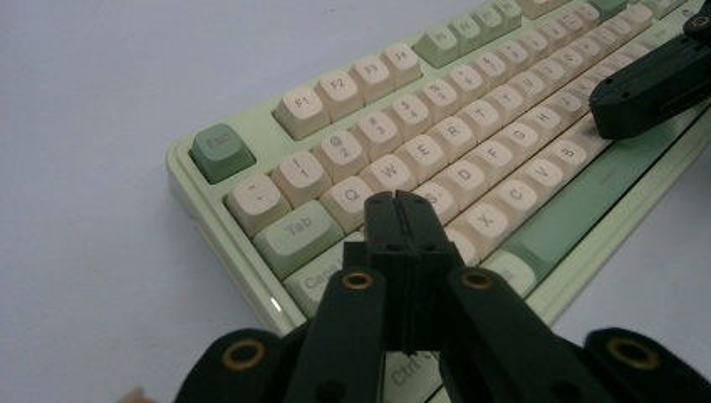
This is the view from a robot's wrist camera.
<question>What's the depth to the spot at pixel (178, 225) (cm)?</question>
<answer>The camera depth at the spot at pixel (178, 225) is 15.8 centimetres.</answer>
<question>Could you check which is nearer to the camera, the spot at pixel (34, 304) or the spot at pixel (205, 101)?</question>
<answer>Of the two, the spot at pixel (34, 304) and the spot at pixel (205, 101), the one nearest the camera is the spot at pixel (34, 304).</answer>
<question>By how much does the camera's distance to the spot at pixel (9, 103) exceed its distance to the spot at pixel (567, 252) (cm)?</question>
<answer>Taking the spot at pixel (567, 252) as the reference, the spot at pixel (9, 103) is farther away by 5.7 centimetres.</answer>
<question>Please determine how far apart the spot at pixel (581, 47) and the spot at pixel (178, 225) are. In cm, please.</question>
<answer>A string stretched from the spot at pixel (581, 47) to the spot at pixel (178, 225) would measure 23.0 centimetres.</answer>
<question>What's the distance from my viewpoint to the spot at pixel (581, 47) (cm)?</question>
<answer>The z-distance from the camera to the spot at pixel (581, 47) is 20.3 centimetres.</answer>
